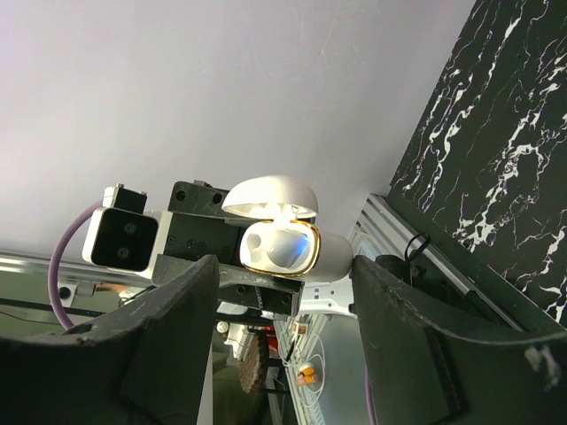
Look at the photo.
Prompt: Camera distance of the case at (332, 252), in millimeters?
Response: Around 133 mm.

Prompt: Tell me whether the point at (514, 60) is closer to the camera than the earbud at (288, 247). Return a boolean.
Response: False

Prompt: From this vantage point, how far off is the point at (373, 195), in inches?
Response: Estimated at 30.2 in.

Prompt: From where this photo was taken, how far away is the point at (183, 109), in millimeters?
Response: That's 620 mm.

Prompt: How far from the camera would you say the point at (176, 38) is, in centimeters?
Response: About 56.4 cm from the camera.

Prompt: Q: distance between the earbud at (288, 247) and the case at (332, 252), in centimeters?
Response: It comes to 1.7 cm.

